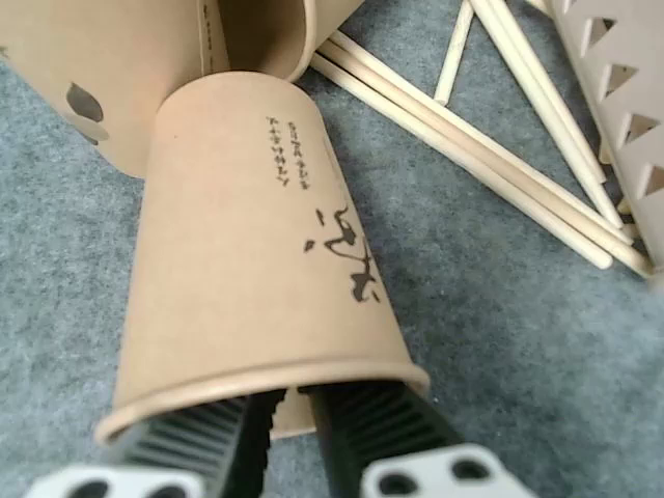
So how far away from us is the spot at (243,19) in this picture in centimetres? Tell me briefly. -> About 15.7 cm.
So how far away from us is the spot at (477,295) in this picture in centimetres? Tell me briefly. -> About 15.4 cm.
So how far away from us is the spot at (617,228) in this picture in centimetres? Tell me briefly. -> About 15.7 cm.
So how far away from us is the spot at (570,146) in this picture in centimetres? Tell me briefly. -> About 16.3 cm.
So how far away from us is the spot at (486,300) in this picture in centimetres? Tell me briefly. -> About 15.4 cm.
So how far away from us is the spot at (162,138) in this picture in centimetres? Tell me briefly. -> About 12.7 cm.
